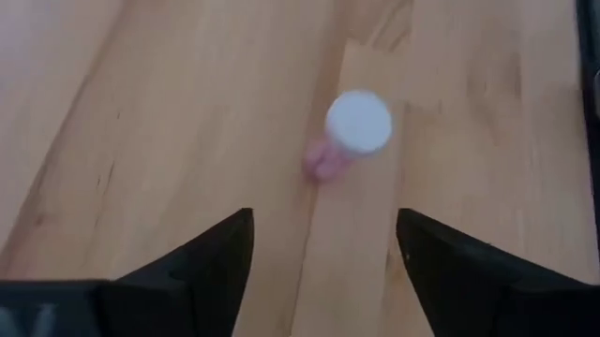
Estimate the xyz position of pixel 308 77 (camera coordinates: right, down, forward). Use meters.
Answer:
(0.004, -0.061, 0.195)

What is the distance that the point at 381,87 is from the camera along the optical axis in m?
0.204

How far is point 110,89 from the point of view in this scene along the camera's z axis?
6.56 inches

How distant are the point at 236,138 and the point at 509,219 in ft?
0.605

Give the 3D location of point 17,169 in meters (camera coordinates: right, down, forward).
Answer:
(-0.140, -0.001, 0.148)

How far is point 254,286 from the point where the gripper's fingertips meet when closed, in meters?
0.072

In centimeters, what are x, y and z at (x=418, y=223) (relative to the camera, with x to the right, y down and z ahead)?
(3.5, 1.6, 9.2)

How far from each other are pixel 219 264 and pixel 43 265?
0.405ft

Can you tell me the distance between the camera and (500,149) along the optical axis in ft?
0.697

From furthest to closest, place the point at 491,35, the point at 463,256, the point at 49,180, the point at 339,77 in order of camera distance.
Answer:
the point at 491,35, the point at 339,77, the point at 49,180, the point at 463,256

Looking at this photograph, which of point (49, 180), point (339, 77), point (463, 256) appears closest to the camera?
point (463, 256)

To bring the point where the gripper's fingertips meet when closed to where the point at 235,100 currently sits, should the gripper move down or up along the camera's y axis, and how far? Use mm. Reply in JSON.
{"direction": "up", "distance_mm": 61}

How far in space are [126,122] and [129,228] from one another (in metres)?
0.058

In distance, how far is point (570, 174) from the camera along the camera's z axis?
220 millimetres

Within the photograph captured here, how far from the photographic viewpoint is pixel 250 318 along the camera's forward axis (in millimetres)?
153

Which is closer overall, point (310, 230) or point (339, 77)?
point (310, 230)

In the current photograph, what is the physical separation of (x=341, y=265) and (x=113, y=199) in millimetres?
125

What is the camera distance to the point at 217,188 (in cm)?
16.6

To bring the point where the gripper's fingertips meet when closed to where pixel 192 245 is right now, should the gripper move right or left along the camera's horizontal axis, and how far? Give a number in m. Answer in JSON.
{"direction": "left", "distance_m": 0.037}

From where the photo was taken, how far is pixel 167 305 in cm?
5.0

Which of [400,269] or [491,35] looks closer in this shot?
[400,269]

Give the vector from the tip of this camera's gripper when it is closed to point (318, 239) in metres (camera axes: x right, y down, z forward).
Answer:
(-0.001, 0.019, 0.061)

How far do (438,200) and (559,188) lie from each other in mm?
100

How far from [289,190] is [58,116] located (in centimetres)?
12.8

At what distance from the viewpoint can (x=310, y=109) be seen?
19.0 cm

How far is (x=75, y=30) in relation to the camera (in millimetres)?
171
